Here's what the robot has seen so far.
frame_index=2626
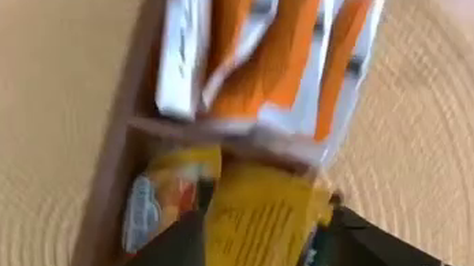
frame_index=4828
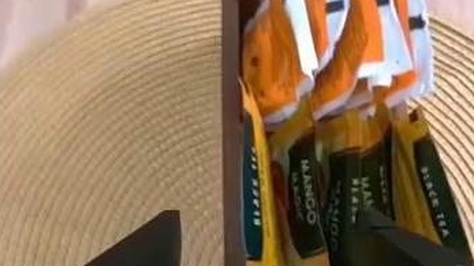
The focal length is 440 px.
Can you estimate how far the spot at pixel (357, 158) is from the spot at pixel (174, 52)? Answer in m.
About 0.139 meters.
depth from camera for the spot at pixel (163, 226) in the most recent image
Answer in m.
About 0.094 meters.
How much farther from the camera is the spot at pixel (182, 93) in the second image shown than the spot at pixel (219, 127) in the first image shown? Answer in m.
0.100 meters.
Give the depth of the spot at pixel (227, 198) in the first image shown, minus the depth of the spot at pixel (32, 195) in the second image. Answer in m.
-0.067 meters.
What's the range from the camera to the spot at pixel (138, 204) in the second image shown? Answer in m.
About 0.222 meters.
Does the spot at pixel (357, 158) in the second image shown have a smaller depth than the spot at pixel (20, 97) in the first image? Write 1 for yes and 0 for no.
1
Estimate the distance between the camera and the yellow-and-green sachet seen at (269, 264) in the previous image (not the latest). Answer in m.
About 0.148 meters.
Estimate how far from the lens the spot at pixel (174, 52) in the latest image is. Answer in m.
About 0.258 meters.
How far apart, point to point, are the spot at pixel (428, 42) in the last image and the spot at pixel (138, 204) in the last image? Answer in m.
About 0.150 meters.
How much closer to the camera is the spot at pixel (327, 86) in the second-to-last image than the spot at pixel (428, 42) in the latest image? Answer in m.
0.027 meters.
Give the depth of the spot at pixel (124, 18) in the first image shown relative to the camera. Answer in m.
About 0.219 meters.
